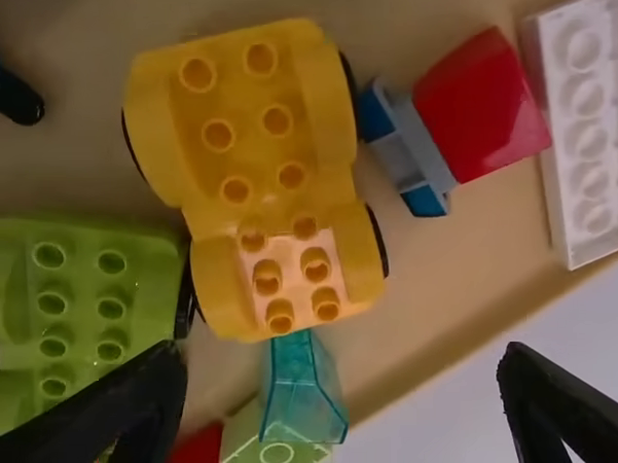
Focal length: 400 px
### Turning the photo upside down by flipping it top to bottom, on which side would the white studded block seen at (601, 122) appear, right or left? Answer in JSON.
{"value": "right"}

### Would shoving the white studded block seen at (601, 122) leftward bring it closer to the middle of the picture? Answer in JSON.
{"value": "yes"}

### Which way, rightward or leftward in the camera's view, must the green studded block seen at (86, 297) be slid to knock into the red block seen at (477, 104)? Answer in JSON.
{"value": "rightward"}

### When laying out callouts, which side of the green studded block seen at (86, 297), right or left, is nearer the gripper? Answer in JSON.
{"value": "right"}

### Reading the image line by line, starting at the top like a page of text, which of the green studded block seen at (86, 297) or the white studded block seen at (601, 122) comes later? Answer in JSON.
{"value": "the green studded block"}

